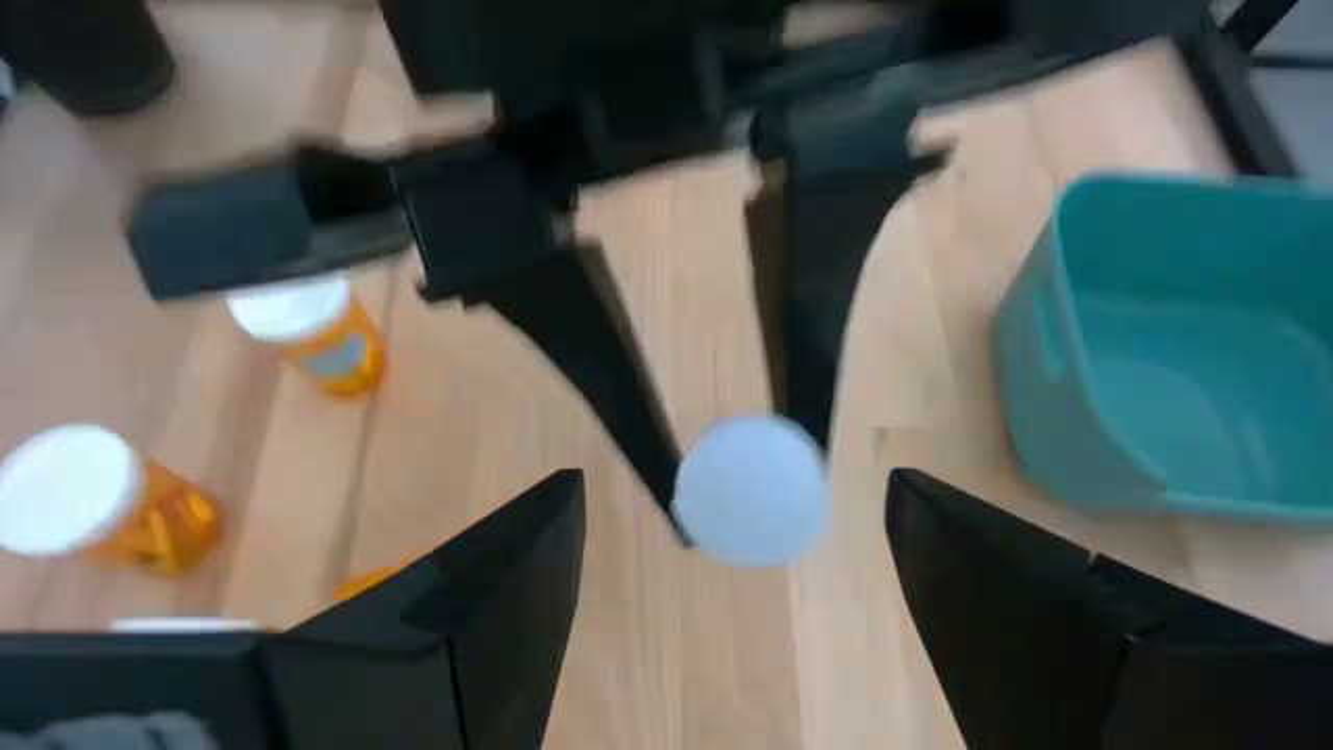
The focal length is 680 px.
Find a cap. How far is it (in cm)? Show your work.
Pixel: (750, 490)
Edges: (673, 490), (827, 490)
Size in the image = 827 - 673 = 154 px
True size ≈ 2.7 cm
Distance from the camera = focal length · true size / size in the image = 680 · 2.7 / 154 = 11.9 cm
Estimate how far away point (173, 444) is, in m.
0.300
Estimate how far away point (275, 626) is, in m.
0.270
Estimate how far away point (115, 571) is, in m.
0.276
